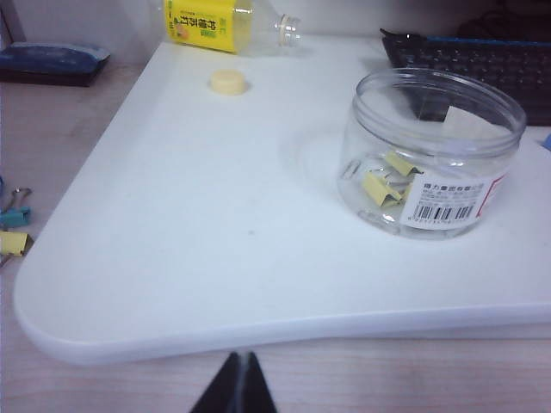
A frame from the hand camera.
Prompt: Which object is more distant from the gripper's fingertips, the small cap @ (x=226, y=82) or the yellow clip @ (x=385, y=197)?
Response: the small cap

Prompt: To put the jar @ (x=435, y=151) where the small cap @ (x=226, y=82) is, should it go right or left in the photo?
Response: left

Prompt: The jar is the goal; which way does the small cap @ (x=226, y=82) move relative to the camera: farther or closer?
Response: closer

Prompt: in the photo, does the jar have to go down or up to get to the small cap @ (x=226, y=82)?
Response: up

